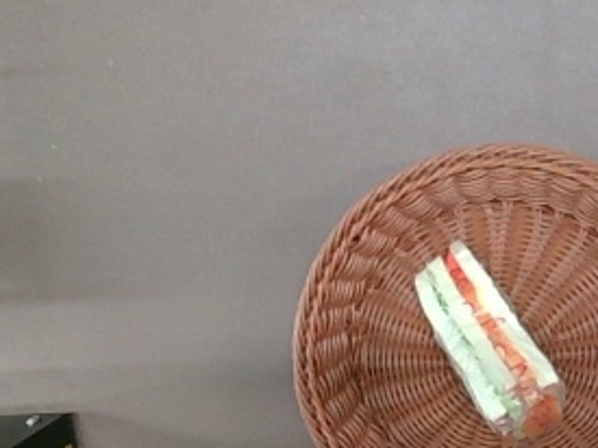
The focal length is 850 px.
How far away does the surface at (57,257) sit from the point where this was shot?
about 27.2in
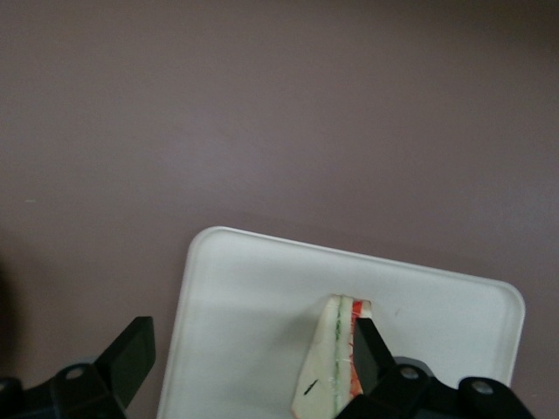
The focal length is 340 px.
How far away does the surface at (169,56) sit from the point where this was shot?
about 14.6in
